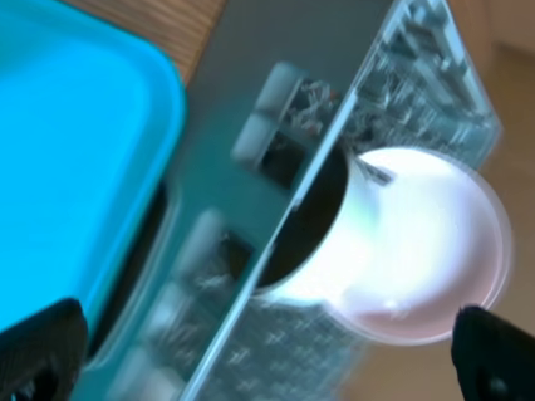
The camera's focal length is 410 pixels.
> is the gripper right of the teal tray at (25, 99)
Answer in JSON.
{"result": true}
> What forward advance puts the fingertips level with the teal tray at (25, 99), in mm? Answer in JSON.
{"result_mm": 111}
